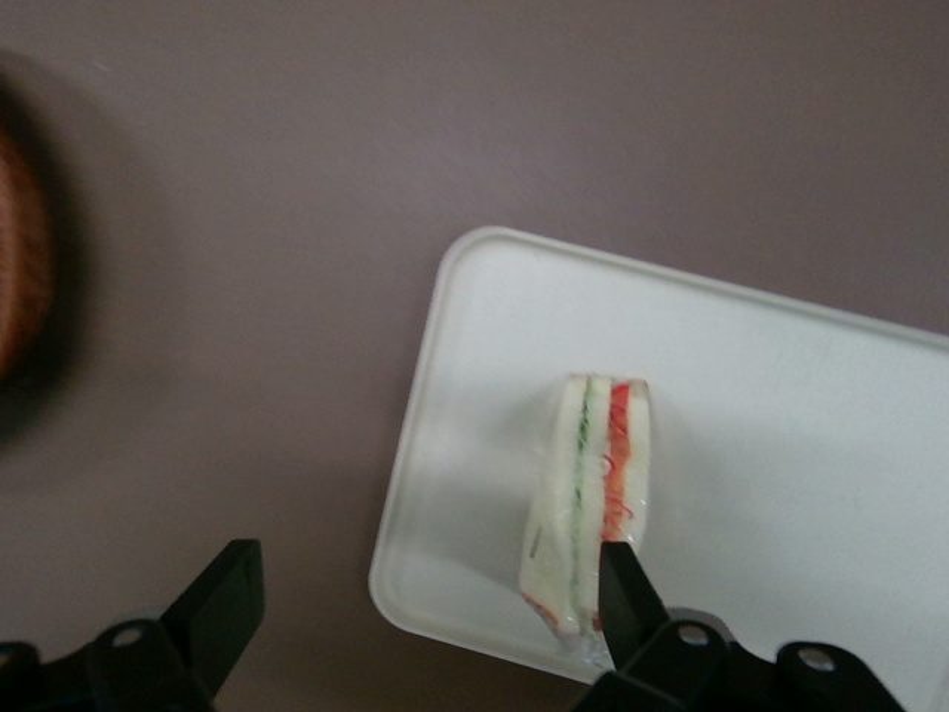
Roughly how far is the sandwich at x=592, y=497 from the tray at x=801, y=430 in the actual scene? Tell me briefly.
Answer: Roughly 143mm.
The sandwich at x=592, y=497 — how long is it? Tell me briefly.
Answer: It measures roughly 147mm.
